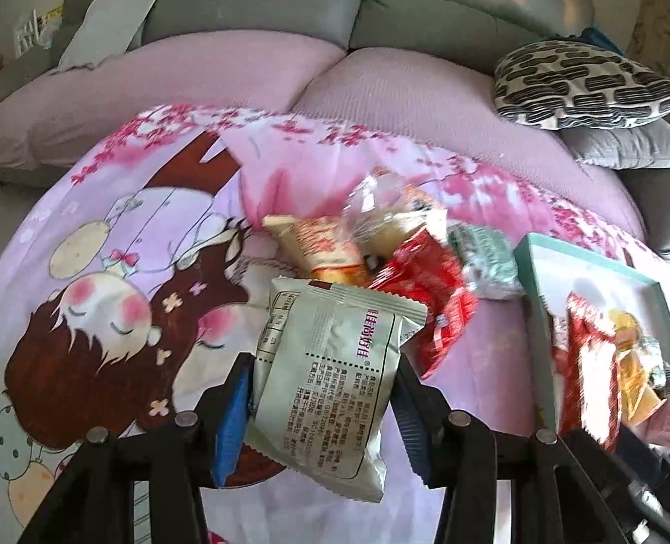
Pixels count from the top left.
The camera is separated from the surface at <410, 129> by 38.3cm.
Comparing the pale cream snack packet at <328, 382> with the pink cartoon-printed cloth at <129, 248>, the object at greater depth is the pink cartoon-printed cloth.
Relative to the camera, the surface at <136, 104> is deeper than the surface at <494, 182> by 9.8cm.
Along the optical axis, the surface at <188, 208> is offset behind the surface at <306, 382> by 13.4cm.
